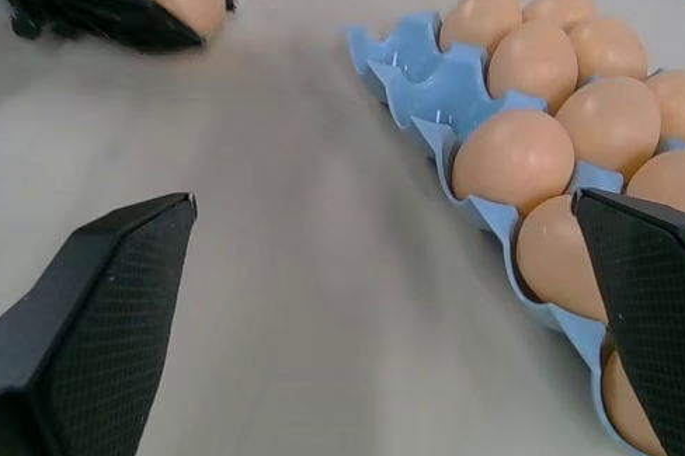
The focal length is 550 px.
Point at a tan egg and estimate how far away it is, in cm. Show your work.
Position in the image: (515, 159)
Edge pixels: (462, 146), (571, 172)
Apparent size = sqrt((571 - 462)^2 + (172 - 146)^2) = 112 px
True size: about 4.2 cm
Depth = focal length * true size / apparent size = 550 * 4.2 / 112 = 20.6 cm
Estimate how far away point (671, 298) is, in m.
0.073
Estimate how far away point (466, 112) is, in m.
0.260
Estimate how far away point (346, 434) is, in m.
0.167
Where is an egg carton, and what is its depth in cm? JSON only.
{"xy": [434, 96], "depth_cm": 26.7}
